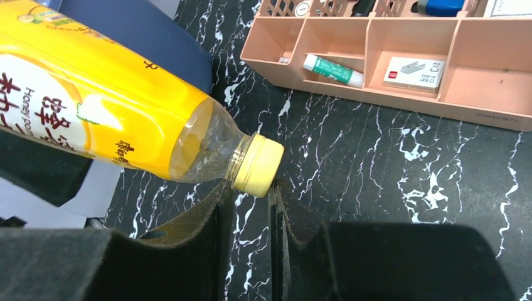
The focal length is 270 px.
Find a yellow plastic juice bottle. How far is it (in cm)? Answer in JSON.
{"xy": [95, 103], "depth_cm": 11.3}
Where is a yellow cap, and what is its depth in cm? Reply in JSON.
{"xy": [261, 161], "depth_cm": 13.0}
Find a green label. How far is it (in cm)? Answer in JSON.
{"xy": [325, 68], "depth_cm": 33.2}
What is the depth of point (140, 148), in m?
0.118
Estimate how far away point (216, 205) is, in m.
0.098
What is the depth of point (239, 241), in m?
0.417
